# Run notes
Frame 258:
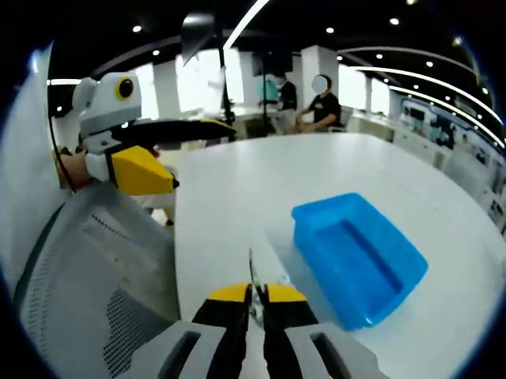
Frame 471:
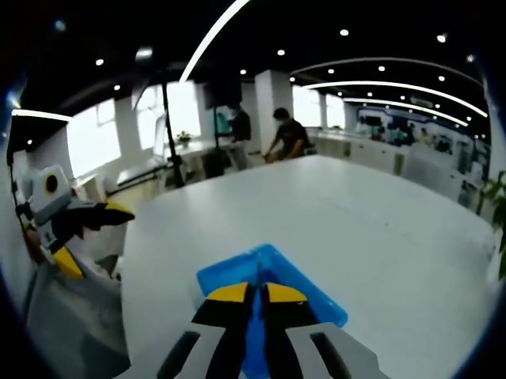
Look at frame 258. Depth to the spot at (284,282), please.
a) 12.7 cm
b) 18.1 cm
b
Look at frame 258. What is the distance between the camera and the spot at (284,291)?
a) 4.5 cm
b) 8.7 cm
b
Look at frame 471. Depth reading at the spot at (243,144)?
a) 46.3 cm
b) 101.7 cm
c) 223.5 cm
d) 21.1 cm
c
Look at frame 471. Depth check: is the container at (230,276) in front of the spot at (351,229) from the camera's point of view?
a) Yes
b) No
a
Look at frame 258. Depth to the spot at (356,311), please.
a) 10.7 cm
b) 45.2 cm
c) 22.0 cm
a
